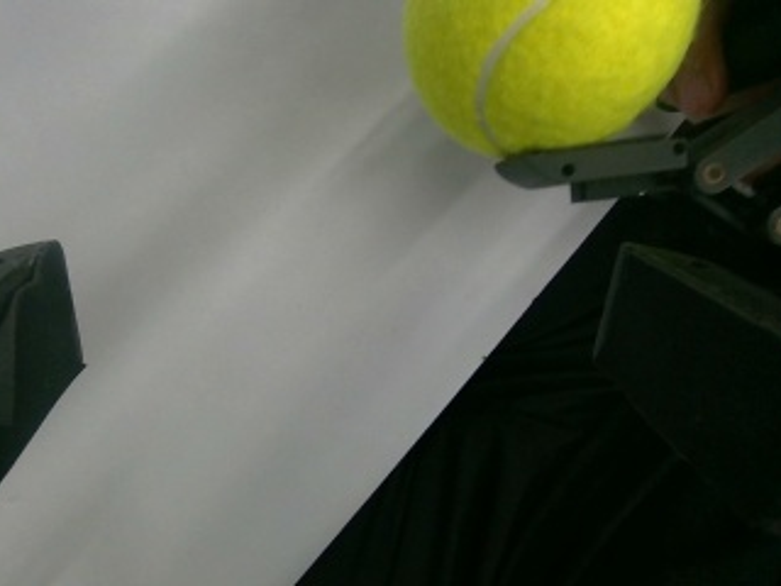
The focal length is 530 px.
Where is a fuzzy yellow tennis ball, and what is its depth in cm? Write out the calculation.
Position in the image: (540, 72)
Opposite edges: (413, 78), (669, 78)
Apparent size = 669 - 413 = 256 px
Actual size ≈ 5.8 cm
Distance = focal length × actual size / apparent size = 530 × 5.8 / 256 = 12.0 cm
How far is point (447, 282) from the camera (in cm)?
23.3
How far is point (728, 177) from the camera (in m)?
0.13
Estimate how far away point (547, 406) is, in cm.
31.7
